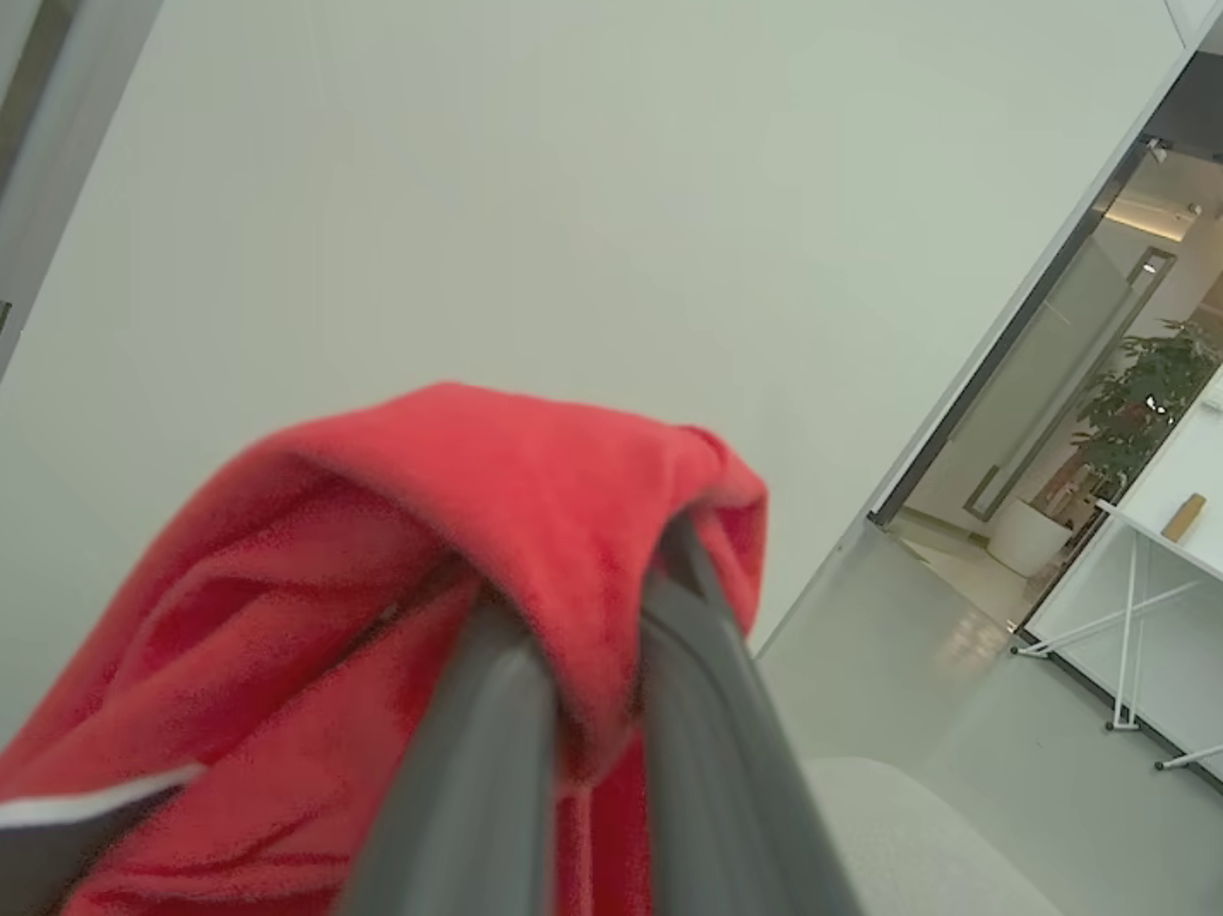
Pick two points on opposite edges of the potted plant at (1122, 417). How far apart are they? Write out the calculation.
Real size ≈ 148.3 cm
Opposite edges: (1010, 567), (1193, 324)
Apparent size = √((1193 − 1010)² + (567 − 324)²) = 304 px
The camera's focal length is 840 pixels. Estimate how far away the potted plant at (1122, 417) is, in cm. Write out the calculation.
Depth = focal length × real size ÷ apparent size = 840 × 148.3 ÷ 304 = 409.8 cm
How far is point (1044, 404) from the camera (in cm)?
433.3
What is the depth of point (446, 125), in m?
0.580
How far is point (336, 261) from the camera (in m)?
0.592
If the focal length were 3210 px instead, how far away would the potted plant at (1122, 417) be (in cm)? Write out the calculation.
Depth = focal length × real size ÷ apparent size = 3210 × 148.3 ÷ 304 = 1565.9 cm
